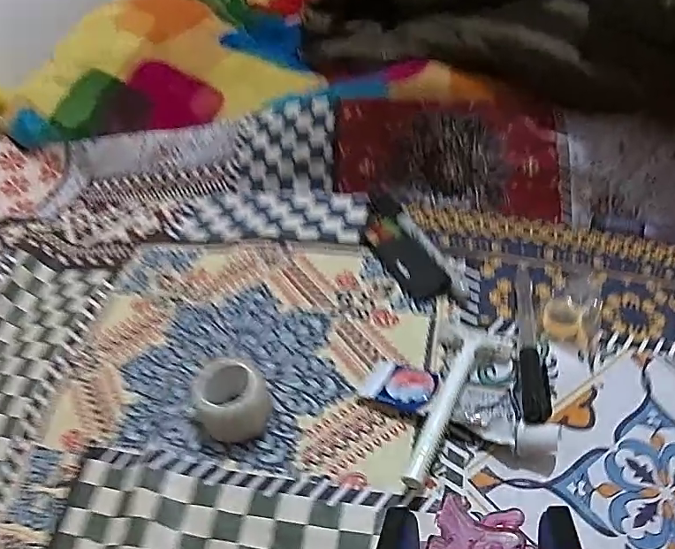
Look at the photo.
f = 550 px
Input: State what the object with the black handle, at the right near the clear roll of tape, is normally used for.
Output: It looks like a knife or similar handled tool, normally used for cutting.
Input: Please identify which of point (187,252) and the small red-white-blue wrapper at (405,385) is nearest the camera. Reply in plain English.
Output: That would be the small red-white-blue wrapper at (405,385).
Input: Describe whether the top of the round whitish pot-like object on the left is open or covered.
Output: Open
Input: Now find how far the white tube at (445,412) is from the bright blanket at (163,49). Reply in plain English.
Output: 59.5 centimetres
Input: Which is the closer of the two, the bright blanket at (163,49) or the white tube at (445,412)? Reply in plain English.
Output: The closer one is the white tube.
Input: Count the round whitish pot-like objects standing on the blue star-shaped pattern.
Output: There is one.
Input: Check if point (462,241) is closer to camera than point (515,343).
Output: No.
